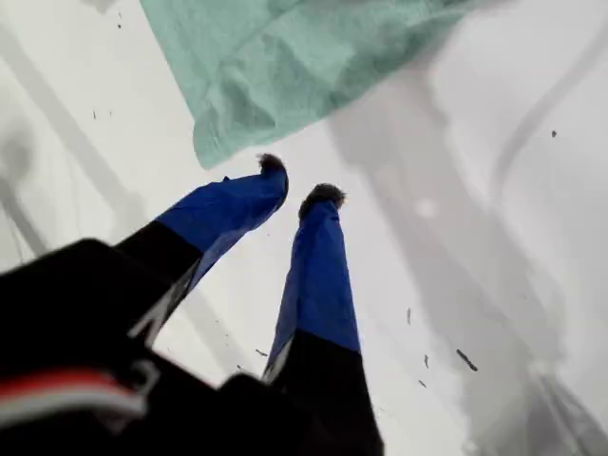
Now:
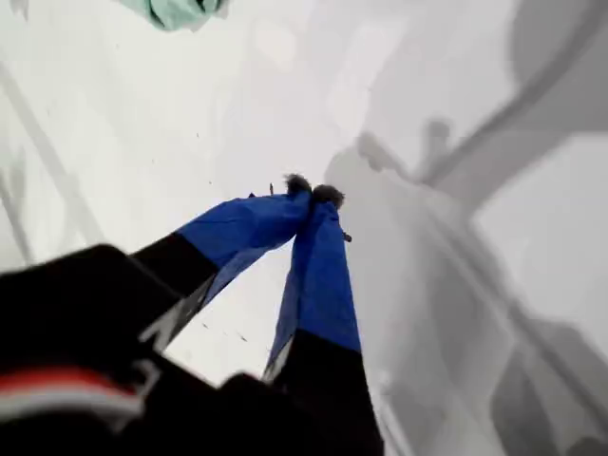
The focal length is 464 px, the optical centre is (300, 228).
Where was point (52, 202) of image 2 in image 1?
[117, 217]
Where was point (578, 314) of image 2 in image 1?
out of view
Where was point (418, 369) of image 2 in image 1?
[524, 441]
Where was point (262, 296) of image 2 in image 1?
[393, 369]
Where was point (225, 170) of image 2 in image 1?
[375, 275]
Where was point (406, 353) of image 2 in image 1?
[517, 432]
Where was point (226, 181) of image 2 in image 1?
[374, 283]
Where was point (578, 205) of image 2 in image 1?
out of view
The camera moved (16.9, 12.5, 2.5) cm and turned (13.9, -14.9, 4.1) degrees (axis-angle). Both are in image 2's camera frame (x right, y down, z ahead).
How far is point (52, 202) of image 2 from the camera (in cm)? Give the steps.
Match in image 1: (117, 217)
Lens distortion: small
Without the rotation = (117, 217) rotated by (-13.9, 14.9, -4.1) degrees = (247, 337)
Disparity in x = 247 - 52 = 195 px
Pixels from centre = 247 - 300 = -53 px
Depth = (focal length · move right - pixels from centre · move ahead) / disparity = (464 · 16.9 - (-53) · 2.5) / 195 = (7841.6 - (-132.5)) / 195 = 7974.1 / 195 = 40.9 cm
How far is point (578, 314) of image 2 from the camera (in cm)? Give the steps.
Match in image 1: out of view, so can't triangulate
Depth ≈ 13.9 cm
